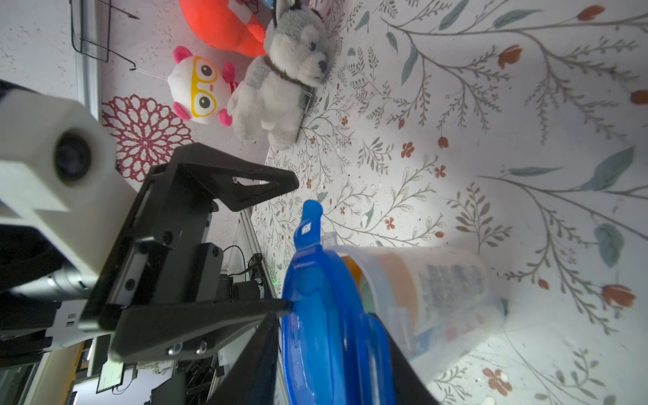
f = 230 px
Of the point at column 498, row 353 and the point at column 147, row 348, which one is farther from the camera?
Answer: the point at column 498, row 353
Need depth of the point at column 205, row 163 from the camera. No need to be exact. Write numbers in words.
Answer: fifteen centimetres
Say whether the point at column 187, row 194 is located less than 6 centimetres from the camera that shot this. Write 1 for yes and 0 for no.
Answer: 0
What's nearer the camera in this picture, the point at column 169, row 292 or the point at column 434, row 343?
Answer: the point at column 434, row 343
